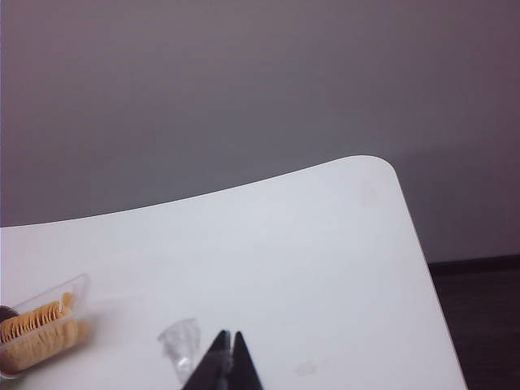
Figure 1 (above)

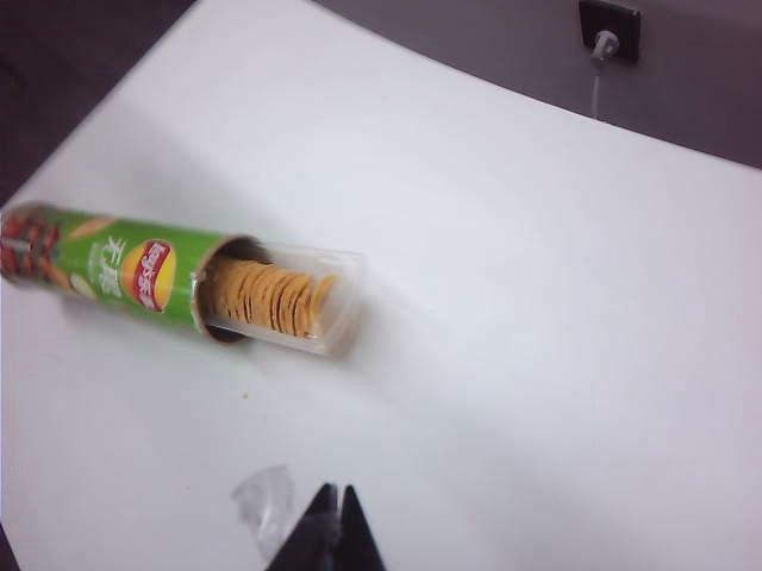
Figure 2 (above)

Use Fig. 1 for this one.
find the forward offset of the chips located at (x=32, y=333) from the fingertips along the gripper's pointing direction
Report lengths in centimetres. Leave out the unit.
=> 15.3
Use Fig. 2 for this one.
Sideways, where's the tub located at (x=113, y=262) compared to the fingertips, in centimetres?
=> 16.2 to the left
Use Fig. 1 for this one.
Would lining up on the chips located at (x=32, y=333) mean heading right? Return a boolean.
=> false
